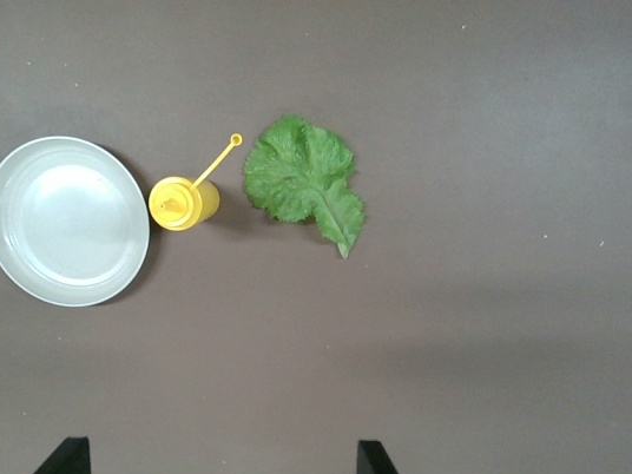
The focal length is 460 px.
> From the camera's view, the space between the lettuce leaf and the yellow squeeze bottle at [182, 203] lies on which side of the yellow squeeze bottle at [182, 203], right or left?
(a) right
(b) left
a
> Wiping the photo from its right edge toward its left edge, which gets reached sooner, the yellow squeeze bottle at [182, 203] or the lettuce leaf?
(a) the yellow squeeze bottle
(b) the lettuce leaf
b
